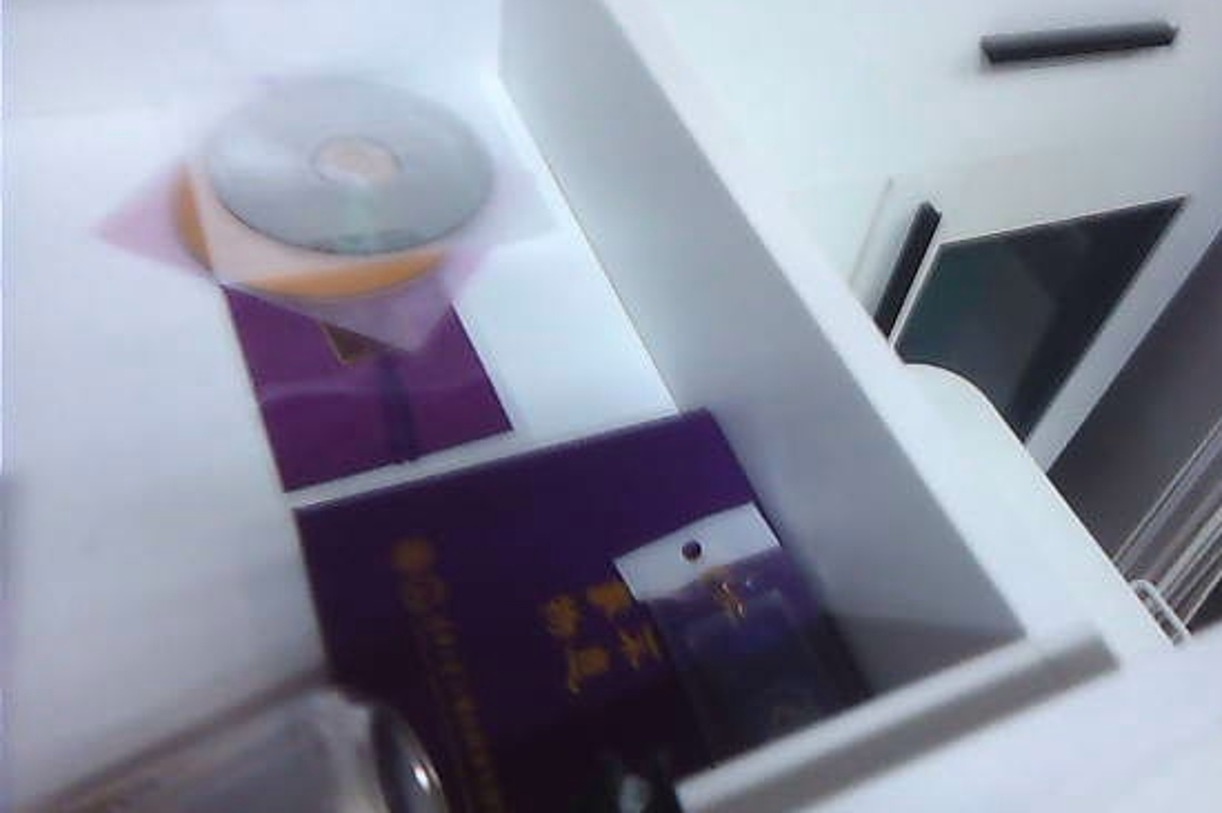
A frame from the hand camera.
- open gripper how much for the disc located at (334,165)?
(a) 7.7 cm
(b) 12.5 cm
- a
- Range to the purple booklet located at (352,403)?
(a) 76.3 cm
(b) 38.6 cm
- b
